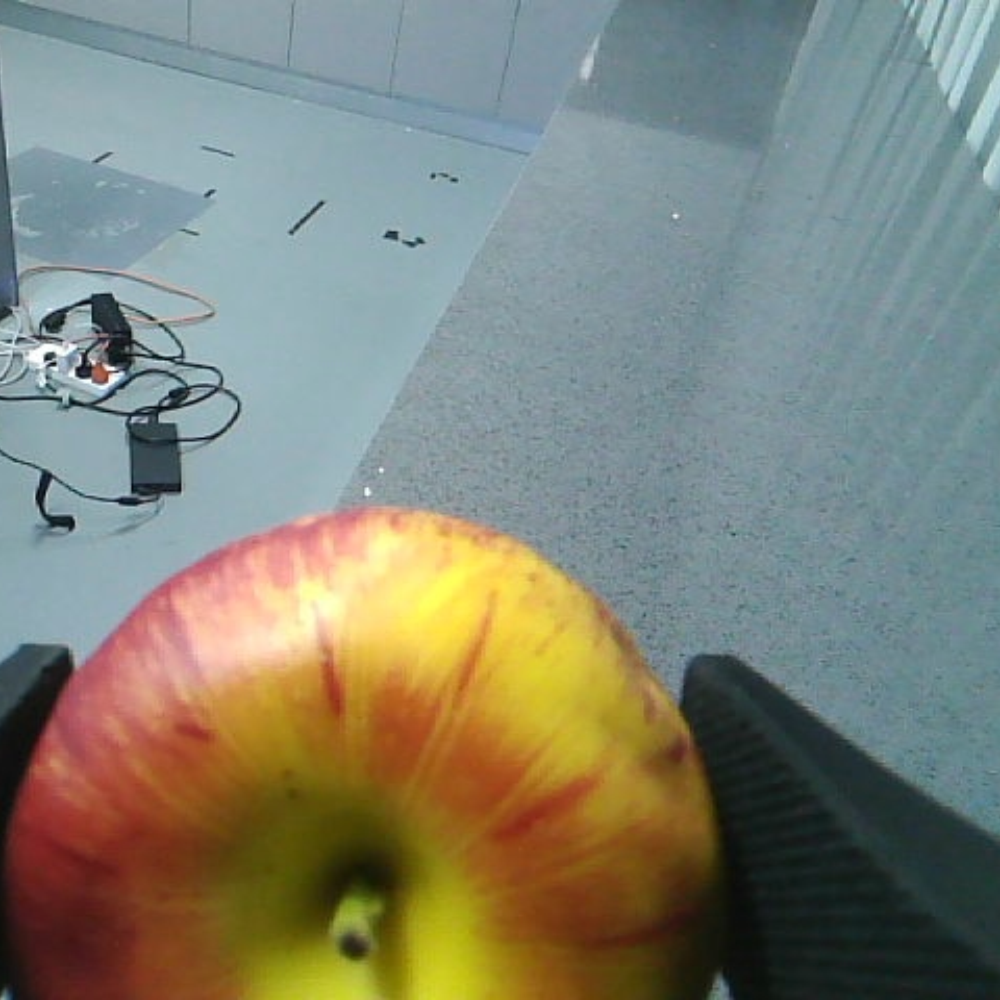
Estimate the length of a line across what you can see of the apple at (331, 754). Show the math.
True size ≈ 6.5 cm
Edges: (34, 754), (696, 754)
Size in pixels = 696 - 34 = 662 px
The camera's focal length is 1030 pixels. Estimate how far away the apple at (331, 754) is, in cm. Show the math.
Distance = focal length · true size / size in pixels = 1030 · 6.5 / 662 = 10.1 cm
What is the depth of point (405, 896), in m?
0.10
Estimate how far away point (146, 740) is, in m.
0.10
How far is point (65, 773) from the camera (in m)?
0.10
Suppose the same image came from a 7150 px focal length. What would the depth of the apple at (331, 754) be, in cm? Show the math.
Distance = focal length · true size / size in pixels = 7150 · 6.5 / 662 = 70.2 cm
